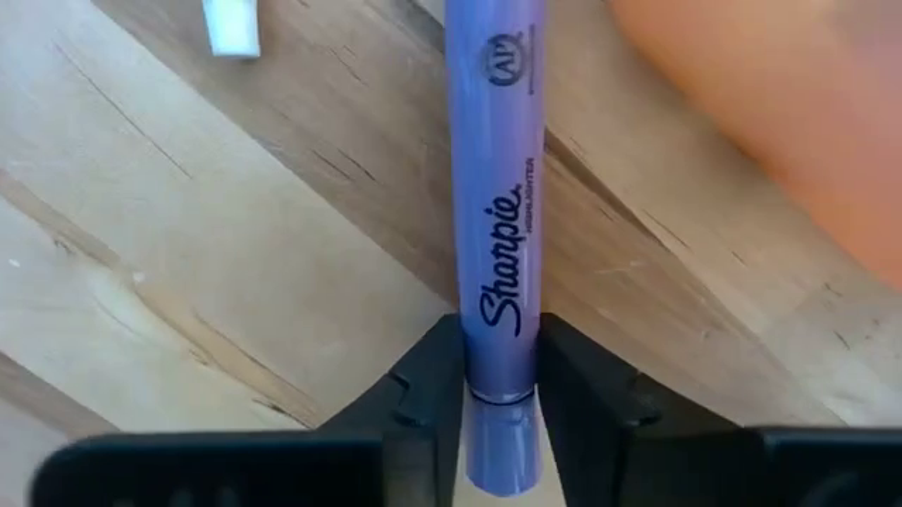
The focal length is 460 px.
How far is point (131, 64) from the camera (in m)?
0.093
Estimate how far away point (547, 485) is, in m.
0.123
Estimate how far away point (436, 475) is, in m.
0.063
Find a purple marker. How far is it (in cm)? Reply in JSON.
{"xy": [493, 27], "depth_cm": 7.4}
